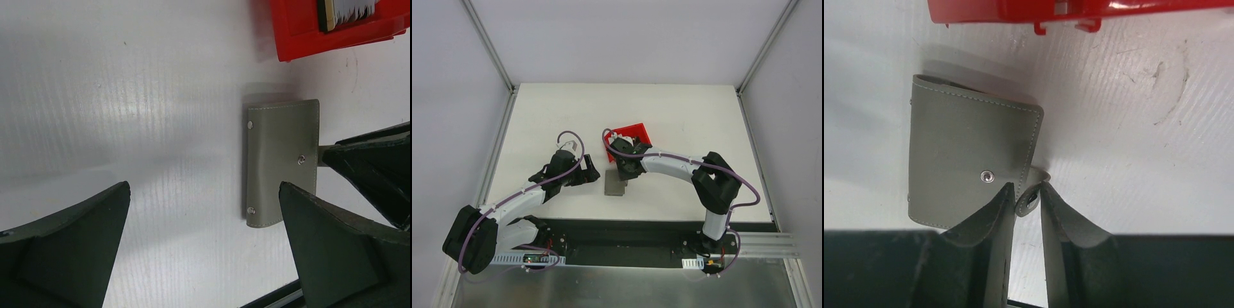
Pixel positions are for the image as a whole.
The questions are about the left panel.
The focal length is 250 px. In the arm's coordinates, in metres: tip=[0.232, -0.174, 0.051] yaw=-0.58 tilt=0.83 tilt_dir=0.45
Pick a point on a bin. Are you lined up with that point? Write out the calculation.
Bin: pixel (301, 35)
Where the gripper would land if it went straight down: (178, 172)
Offset right in the picture: about 0.073 m
Offset up in the picture: about 0.092 m
Picture right, in the arm's axes = (cos(yaw), sin(yaw)) = (cos(-0.58), sin(-0.58)) = (0.836, -0.548)
Picture up, in the arm's axes = (-sin(yaw), cos(yaw)) = (0.548, 0.836)
Move = offset right * picture right + offset up * picture up = 0.073 * (0.836, -0.548) + 0.092 * (0.548, 0.836) = (0.111, 0.037) m
Target = tip + move = (0.232, -0.174) + (0.111, 0.037) = (0.343, -0.137) m
Distance to move = sqrt(0.111^2 + 0.037^2) = 0.117 m
Lined up (within 0.02 m)? 0.117 >= 0.02, so no
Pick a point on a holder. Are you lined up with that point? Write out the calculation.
Holder: pixel (282, 164)
Where the gripper would land if it went straight down: (178, 172)
Offset right in the picture: about 0.087 m
Offset up in the picture: about 0.000 m
Picture right, in the arm's axes = (cos(yaw), sin(yaw)) = (cos(-0.58), sin(-0.58)) = (0.836, -0.548)
Picture up, in the arm's axes = (-sin(yaw), cos(yaw)) = (0.548, 0.836)
Move = offset right * picture right + offset up * picture up = 0.087 * (0.836, -0.548) + 0.000 * (0.548, 0.836) = (0.073, -0.048) m
Target = tip + move = (0.232, -0.174) + (0.073, -0.048) = (0.305, -0.222) m
Distance to move = sqrt(0.073^2 + (-0.048)^2) = 0.087 m
Lined up (within 0.02 m)? 0.087 >= 0.02, so no
